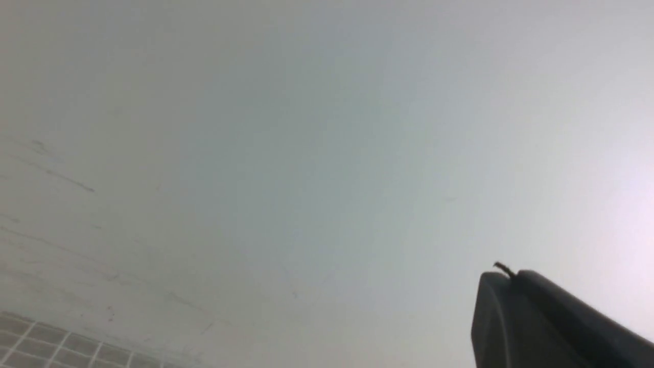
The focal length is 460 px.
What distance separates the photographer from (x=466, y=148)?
651 millimetres

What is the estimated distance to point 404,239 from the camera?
0.684 metres

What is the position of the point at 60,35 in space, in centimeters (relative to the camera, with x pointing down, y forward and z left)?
(-17.9, 53.7, 31.2)

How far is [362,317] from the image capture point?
721mm

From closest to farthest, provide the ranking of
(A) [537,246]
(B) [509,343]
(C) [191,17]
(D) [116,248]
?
(B) [509,343], (C) [191,17], (D) [116,248], (A) [537,246]

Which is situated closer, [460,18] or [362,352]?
[460,18]

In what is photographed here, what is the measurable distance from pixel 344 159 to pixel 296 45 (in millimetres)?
162

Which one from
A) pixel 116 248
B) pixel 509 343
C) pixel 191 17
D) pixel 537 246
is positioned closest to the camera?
pixel 509 343

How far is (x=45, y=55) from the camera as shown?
54.2cm

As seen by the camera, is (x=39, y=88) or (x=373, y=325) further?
(x=373, y=325)

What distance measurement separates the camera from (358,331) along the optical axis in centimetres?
73.0

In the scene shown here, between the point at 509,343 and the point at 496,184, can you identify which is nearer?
the point at 509,343

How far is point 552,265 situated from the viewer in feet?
2.412

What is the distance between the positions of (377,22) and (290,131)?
0.177m

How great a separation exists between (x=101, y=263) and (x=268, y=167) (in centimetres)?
26.3

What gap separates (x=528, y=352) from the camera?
0.083 metres

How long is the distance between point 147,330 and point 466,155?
20.67 inches

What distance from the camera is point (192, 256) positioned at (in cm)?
64.7

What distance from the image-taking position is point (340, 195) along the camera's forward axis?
64.7 cm

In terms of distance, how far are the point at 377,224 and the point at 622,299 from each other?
0.454 metres

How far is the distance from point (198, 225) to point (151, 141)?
128 mm

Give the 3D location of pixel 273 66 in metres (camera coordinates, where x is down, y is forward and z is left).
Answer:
(-0.156, 0.581, 0.070)

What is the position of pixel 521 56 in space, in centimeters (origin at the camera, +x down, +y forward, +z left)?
(-17.8, 62.2, -25.8)
